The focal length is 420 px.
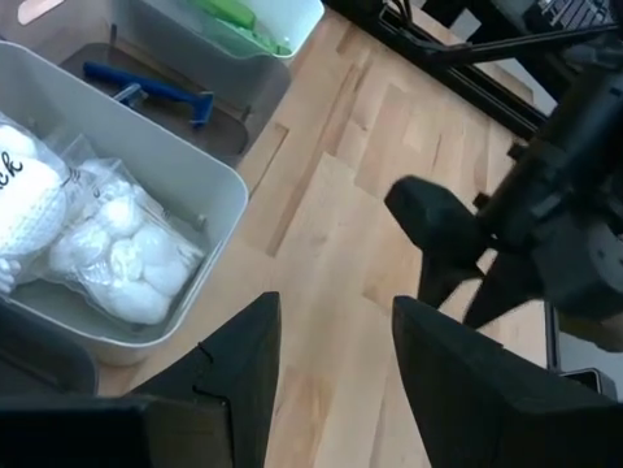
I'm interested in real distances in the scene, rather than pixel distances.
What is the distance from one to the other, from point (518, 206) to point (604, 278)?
6.7 centimetres

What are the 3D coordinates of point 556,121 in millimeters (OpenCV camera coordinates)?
(152, -70, 265)

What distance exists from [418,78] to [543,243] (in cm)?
43.2

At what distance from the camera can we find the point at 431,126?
58.0 cm

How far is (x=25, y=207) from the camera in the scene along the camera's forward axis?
223mm

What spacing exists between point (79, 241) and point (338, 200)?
0.253 m

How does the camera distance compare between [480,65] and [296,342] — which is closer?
[296,342]

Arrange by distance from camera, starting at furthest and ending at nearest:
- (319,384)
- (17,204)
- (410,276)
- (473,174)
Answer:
(473,174)
(410,276)
(319,384)
(17,204)

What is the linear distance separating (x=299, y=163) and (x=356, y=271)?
0.416 ft

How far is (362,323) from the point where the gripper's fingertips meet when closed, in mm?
275

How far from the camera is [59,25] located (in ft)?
1.129

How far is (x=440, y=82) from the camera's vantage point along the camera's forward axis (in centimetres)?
65.2

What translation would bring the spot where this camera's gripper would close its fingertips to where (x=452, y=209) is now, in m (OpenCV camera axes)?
(0.079, -0.035, 0.151)

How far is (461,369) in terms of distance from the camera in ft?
0.230

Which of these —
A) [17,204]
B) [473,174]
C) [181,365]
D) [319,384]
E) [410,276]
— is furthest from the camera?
[473,174]

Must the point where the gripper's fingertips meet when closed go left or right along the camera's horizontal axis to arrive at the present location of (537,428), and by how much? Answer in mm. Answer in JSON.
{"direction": "right", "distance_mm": 21}

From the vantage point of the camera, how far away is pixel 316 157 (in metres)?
0.451

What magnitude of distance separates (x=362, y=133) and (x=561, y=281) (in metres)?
0.312

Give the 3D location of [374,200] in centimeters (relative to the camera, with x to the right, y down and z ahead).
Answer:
(6.8, -3.6, 45.9)

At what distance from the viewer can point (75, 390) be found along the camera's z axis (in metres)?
0.247

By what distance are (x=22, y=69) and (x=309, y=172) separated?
25.6 cm

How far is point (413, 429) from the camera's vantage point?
34.7 centimetres

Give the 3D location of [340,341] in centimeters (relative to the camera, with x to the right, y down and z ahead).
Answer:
(2.4, 9.1, 35.7)

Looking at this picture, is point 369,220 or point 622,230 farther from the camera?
point 369,220

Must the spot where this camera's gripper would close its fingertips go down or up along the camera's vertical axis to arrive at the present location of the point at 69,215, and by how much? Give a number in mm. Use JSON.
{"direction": "up", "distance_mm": 31}

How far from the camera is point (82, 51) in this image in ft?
1.242

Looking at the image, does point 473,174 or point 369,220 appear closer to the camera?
point 369,220
